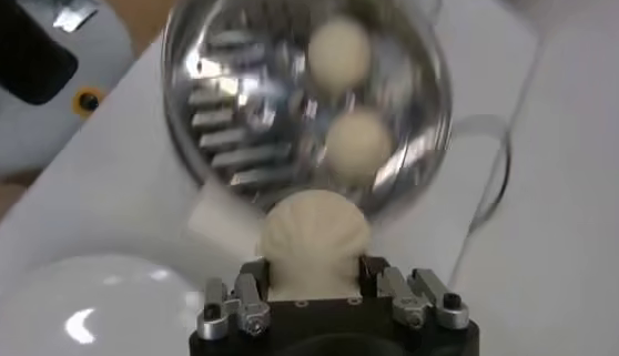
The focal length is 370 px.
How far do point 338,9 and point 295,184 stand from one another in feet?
0.72

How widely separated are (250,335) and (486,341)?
45.8 cm

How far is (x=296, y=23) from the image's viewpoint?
438 mm

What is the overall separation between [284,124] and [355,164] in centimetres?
9.1

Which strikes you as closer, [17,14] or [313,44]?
[313,44]

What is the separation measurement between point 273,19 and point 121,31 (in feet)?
2.64

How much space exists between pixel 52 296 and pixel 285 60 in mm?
389

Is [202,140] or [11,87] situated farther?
[11,87]

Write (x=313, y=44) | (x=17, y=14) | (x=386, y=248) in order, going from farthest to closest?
(x=17, y=14)
(x=386, y=248)
(x=313, y=44)

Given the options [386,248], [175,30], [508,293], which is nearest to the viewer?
[175,30]

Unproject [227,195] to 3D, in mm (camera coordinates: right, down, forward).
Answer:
(-73, 16, 323)

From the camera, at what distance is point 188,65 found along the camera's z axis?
0.38 meters

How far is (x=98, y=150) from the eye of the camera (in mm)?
468

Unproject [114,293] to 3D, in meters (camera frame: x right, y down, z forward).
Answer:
(-0.239, 0.141, 0.435)

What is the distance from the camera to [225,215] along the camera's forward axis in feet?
1.06

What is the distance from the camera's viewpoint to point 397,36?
0.44 meters

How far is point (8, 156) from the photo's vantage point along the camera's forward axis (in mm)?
847

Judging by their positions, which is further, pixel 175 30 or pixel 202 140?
pixel 202 140

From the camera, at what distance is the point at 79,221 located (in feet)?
1.46

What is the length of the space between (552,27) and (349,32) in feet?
2.19

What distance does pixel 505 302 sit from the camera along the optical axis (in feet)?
1.65

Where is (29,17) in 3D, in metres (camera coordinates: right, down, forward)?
(-0.646, -0.370, 0.814)

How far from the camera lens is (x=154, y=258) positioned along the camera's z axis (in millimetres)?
471
